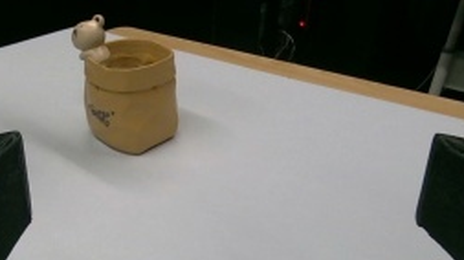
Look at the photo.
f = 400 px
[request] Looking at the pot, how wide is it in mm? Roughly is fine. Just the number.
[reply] 74
